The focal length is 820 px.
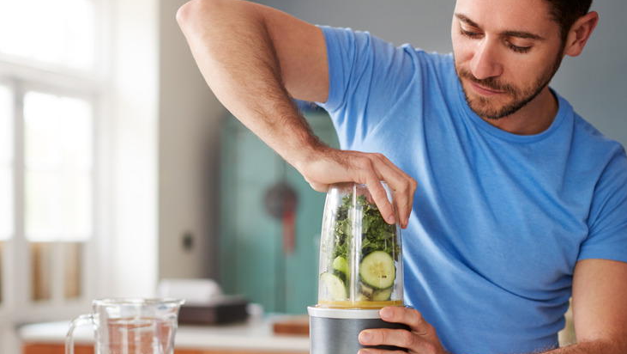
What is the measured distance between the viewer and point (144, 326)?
3.85ft

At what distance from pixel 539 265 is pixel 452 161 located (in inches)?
9.0

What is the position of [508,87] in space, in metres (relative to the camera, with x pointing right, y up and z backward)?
(0.32, 0.15, -1.33)

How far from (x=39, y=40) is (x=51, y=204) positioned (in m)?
0.93

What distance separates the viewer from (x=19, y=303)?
14.7 ft

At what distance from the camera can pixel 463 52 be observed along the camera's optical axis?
4.39ft

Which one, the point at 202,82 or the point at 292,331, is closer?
the point at 292,331

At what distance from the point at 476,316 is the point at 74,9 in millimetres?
4253

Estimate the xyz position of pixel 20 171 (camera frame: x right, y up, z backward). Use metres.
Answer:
(-1.59, 0.03, -4.49)

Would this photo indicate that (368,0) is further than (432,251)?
Yes

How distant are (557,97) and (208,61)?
0.67m

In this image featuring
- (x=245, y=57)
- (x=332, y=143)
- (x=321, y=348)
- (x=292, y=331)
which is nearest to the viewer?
(x=321, y=348)

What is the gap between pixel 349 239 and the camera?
1042 millimetres

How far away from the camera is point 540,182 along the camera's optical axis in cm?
138

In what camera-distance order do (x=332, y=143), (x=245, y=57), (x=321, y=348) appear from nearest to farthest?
(x=321, y=348) → (x=245, y=57) → (x=332, y=143)

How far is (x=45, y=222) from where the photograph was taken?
4742 millimetres

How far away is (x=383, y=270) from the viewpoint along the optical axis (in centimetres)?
103

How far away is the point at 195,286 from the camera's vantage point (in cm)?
321

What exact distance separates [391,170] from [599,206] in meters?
0.52

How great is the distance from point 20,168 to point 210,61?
3.53 metres

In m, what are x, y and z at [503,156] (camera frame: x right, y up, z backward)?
(0.33, 0.03, -1.40)

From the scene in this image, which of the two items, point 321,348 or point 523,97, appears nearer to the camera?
point 321,348

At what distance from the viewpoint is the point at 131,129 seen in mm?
5366
